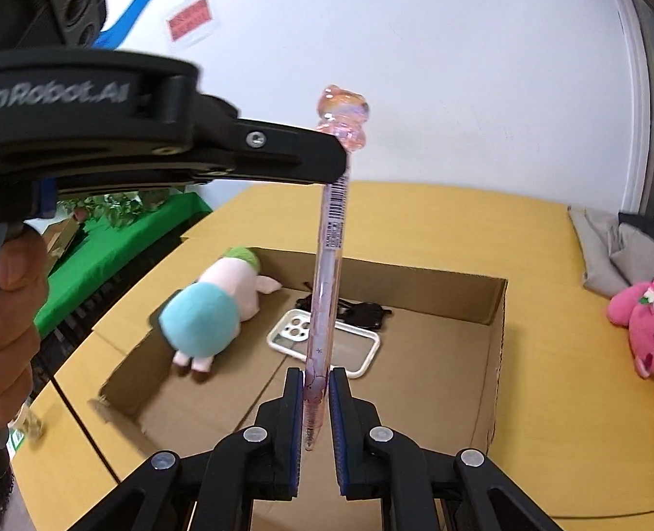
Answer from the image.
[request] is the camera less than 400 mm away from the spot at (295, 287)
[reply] No.
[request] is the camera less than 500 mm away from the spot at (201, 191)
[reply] No.
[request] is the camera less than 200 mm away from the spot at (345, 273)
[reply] No.
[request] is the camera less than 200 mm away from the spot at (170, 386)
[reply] No.
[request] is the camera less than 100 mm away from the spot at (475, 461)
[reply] Yes.
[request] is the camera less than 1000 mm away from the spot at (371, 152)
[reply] Yes.
